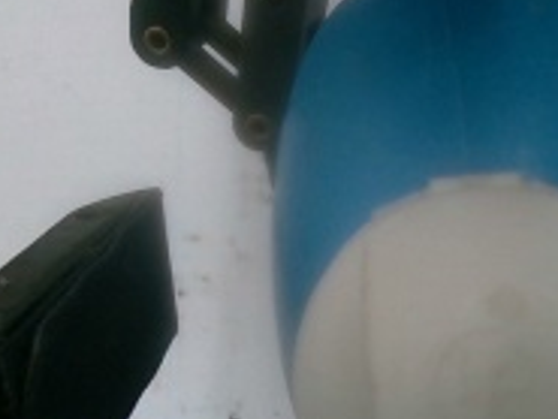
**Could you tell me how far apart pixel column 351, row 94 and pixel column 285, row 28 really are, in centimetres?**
My estimate is 2.4cm.

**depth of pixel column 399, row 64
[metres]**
Around 0.076m.

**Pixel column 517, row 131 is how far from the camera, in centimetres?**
Somewhere near 5.7cm.

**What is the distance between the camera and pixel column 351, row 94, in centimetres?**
Maybe 7.4cm.

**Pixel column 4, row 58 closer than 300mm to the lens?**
nope

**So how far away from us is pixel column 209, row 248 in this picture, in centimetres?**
About 37.5cm.

